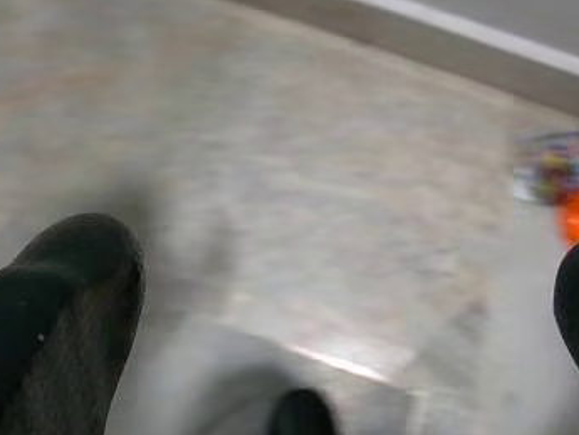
Input: Depth order question: does pixel (368, 74) come after pixel (286, 410) going away from the camera? Return a boolean.
Output: true
Input: In this image, which is closer: pixel (27, 165) or pixel (62, 254)?
Output: pixel (62, 254)
Input: Estimate the camera's range to pixel (459, 116). [inches]
Output: 28.2
Input: Say whether pixel (185, 272) is located less than 51 in from the camera that shot this. Return a boolean.
Output: true
Input: Guess how far pixel (220, 204) is from the lens. [inches]
Output: 27.4
Input: need distance pixel (368, 74) to pixel (220, 204)
[inches]
Output: 8.1
